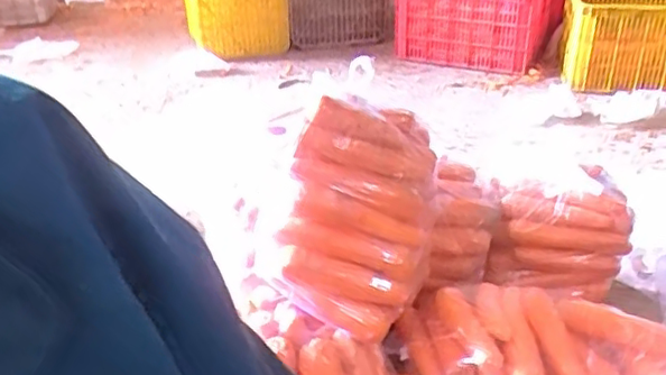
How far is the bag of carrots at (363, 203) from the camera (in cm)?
102.8
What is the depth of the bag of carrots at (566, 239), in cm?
121.7
